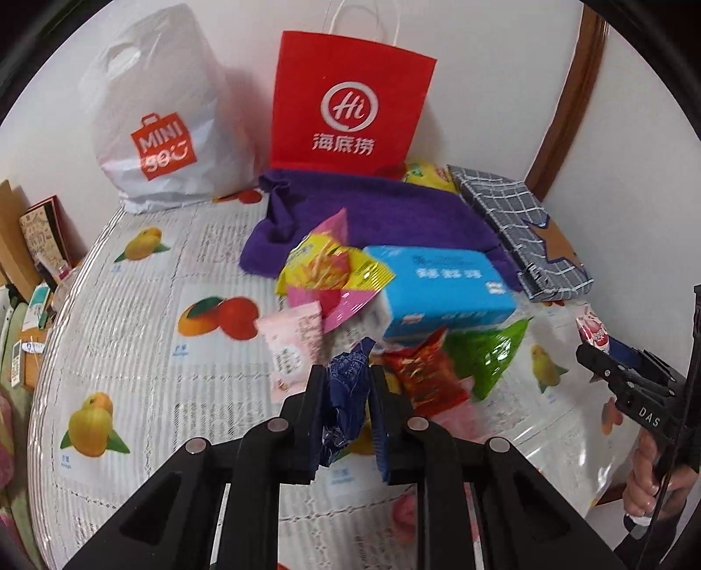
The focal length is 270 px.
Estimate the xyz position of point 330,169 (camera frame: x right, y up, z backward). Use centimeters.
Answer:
(-2.5, 21.9, -40.1)

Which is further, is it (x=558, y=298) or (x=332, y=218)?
(x=558, y=298)

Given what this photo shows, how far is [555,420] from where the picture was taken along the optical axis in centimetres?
21.3

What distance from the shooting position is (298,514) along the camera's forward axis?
142 mm

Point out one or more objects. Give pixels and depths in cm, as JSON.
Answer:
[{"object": "green triangular packet", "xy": [491, 355], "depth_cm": 21.6}, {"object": "red paper bag", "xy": [351, 101], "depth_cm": 31.2}, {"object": "white plastic shopping bag", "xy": [162, 123], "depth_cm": 22.8}, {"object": "crumpled dark blue packet", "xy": [346, 386], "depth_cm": 10.1}, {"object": "blue tissue pack", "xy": [443, 285], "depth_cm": 23.1}, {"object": "purple towel", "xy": [377, 211], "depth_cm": 40.3}]

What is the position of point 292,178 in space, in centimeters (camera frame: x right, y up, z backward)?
(-8.5, 20.0, -38.8)

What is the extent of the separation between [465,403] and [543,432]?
0.13 meters

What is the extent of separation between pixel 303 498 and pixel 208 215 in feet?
1.18

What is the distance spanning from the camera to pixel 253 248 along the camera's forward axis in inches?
10.38

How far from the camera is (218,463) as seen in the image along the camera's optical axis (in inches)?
2.39

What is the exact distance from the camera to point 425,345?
7.57 inches

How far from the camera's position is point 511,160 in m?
0.54

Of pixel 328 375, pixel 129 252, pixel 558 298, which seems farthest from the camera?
pixel 558 298

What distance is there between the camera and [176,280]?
25.3 centimetres

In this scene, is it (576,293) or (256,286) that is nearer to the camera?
(256,286)

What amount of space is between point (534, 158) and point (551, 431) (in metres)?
0.70

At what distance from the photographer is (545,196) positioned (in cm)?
56.7

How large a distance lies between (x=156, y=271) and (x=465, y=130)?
637 mm
